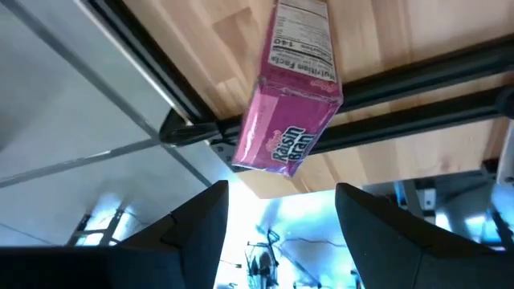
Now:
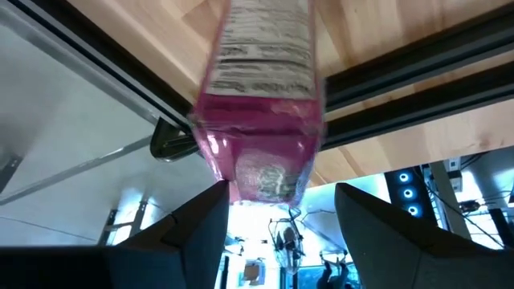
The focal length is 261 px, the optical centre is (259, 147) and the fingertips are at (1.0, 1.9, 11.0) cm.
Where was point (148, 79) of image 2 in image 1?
[172, 72]
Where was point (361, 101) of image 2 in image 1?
[346, 113]
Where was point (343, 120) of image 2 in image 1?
[330, 129]
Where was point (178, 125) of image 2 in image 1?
[189, 116]
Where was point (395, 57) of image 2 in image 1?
[376, 79]
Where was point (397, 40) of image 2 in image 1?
[377, 67]
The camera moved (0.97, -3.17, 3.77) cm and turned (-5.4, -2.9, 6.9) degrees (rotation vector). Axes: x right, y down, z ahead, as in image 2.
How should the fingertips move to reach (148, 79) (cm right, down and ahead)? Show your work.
In image 1: (172, 72)
Lens distortion: small
Without the rotation = (172, 72) rotated by (5.4, 2.9, -6.9) degrees = (174, 57)
Parallax in x = 174 - 148 = 26 px
Pixels from centre = 174 - 259 = -85 px
Depth = (focal length * move right - pixels from centre * move ahead) / parallax = (261 * 0.97 - (-85) * 3.77) / 26 = (253.17 - (-320.45)) / 26 = 573.62 / 26 = 22.1 cm
Right of the camera = (x - centre x) * depth / focal length = (148 - 259) * 22.1 / 261 = -9.4 cm
Down from the camera = (y - centre y) * depth / focal length = (79 - 147) * 22.1 / 261 = -5.8 cm
Offset = (right, down, depth) - fingertips = (-9.4, -5.8, 22.1) - (1.0, 1.9, 11.0) = (-10.4, -7.7, 11.1) cm
Between the fingers? no
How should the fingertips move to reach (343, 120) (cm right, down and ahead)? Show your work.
In image 1: (330, 129)
Lens distortion: small
Without the rotation = (330, 129) rotated by (5.4, 2.9, -6.9) degrees = (341, 94)
Parallax in y = 94 - 120 = -26 px
Pixels from centre = 94 - 147 = -53 px
Depth = (focal length * move down - pixels from centre * move ahead) / parallax = (261 * (-3.17) - (-53) * 3.77) / (-26) = (-827.37 - (-199.81)) / (-26) = -627.56 / (-26) = 24.1 cm
Right of the camera = (x - centre x) * depth / focal length = (343 - 259) * 24.1 / 261 = 7.8 cm
Down from the camera = (y - centre y) * depth / focal length = (120 - 147) * 24.1 / 261 = -2.5 cm
Offset = (right, down, depth) - fingertips = (7.8, -2.5, 24.1) - (1.0, 1.9, 11.0) = (6.8, -4.4, 13.1) cm
Between the fingers? no
